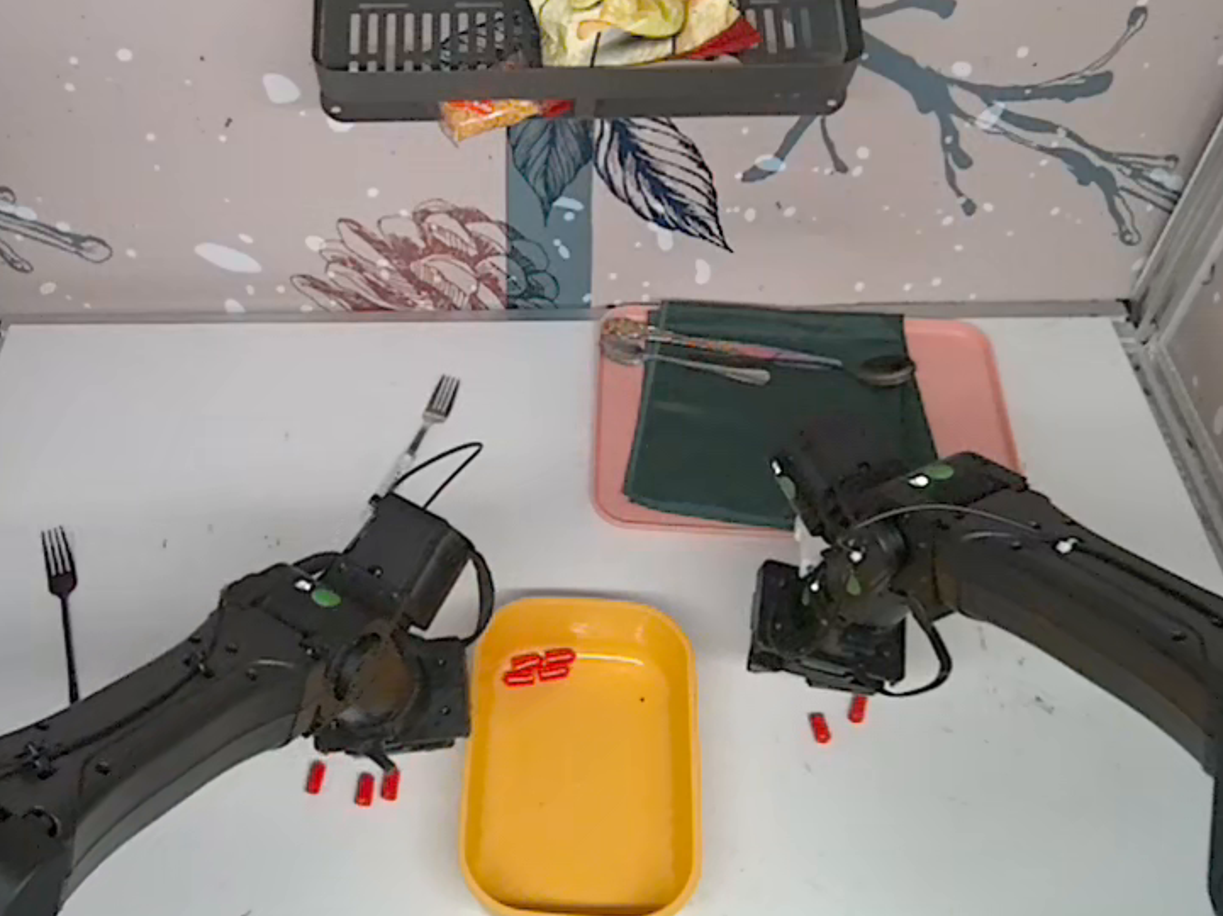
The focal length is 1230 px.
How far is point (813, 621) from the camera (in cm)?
79.1
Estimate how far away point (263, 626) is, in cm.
62.5
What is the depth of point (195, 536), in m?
1.067
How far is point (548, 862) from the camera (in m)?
0.880
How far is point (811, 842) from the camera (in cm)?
90.0
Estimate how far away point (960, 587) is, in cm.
63.7
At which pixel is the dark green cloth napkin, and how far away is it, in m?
(738, 452), 1.119 m
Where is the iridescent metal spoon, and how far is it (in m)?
(635, 345), 1.202 m
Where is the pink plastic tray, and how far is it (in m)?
(962, 370), 1.179 m
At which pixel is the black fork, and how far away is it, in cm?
(56, 545), 105.1 cm
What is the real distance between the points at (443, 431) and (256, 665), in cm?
57.4
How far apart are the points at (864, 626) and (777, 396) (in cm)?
42.2
